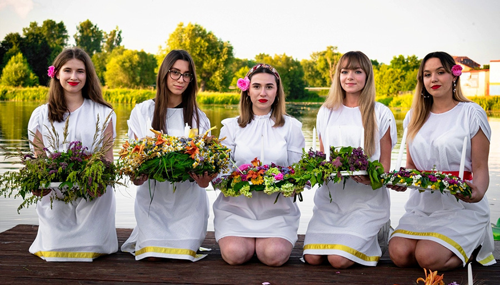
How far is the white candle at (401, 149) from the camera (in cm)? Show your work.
Edge pixels: (406, 127), (396, 171)
Actual span ≈ 36.8 cm
Apparent span = √((406 − 396)² + (171 − 127)²) = 45 px
Focal length ≈ 550 px
Distance = focal length × actual span ÷ apparent span = 550 × 36.8 ÷ 45 = 449.8 cm
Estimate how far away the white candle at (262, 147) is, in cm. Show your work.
Edge pixels: (263, 136), (261, 163)
Actual span ≈ 23.9 cm
Apparent span = √((263 − 261)² + (163 − 136)²) = 27 px
Distance = focal length × actual span ÷ apparent span = 550 × 23.9 ÷ 27 = 486.9 cm
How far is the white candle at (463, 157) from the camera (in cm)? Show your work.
Edge pixels: (465, 136), (461, 179)
Actual span ≈ 34.8 cm
Apparent span = √((465 − 461)² + (179 − 136)²) = 43 px
Distance = focal length × actual span ÷ apparent span = 550 × 34.8 ÷ 43 = 445.1 cm
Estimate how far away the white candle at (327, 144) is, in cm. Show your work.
Edge pixels: (327, 127), (327, 161)
Actual span ≈ 28.0 cm
Apparent span = 161 − 127 = 34 px
Distance = focal length × actual span ÷ apparent span = 550 × 28.0 ÷ 34 = 452.9 cm
